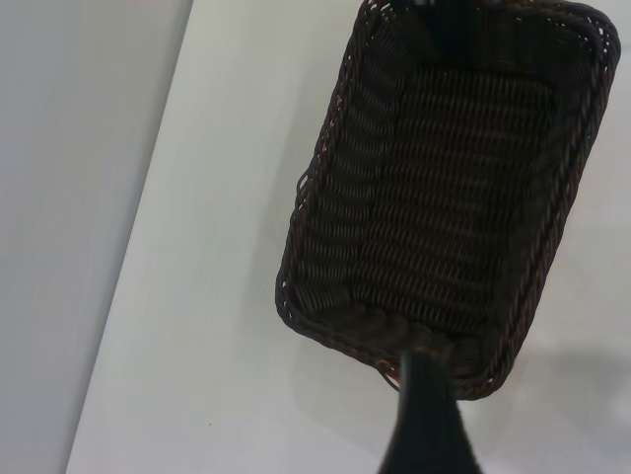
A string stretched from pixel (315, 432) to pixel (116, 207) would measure 33.5 centimetres.
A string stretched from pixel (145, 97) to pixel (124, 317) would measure 25.5 centimetres.
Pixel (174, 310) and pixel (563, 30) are 47.6 centimetres apart.
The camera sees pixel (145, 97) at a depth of 69.8 centimetres.
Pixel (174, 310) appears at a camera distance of 68.1 centimetres.
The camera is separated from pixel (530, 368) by 55.5 centimetres.
